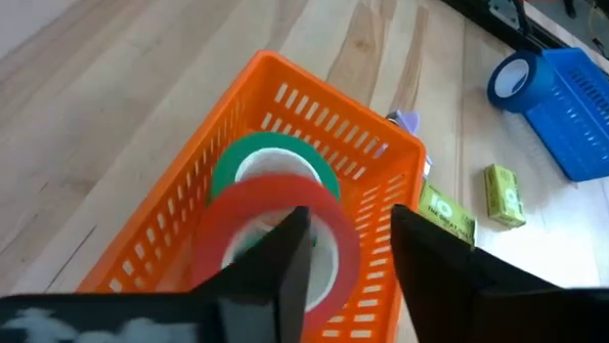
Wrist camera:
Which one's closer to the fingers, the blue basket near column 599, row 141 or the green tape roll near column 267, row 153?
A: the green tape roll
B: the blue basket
A
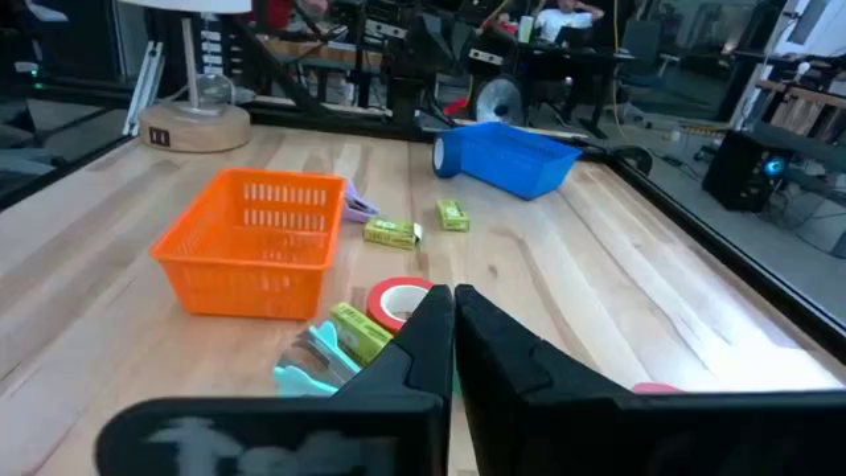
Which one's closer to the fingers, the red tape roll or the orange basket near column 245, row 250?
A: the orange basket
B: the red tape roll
B
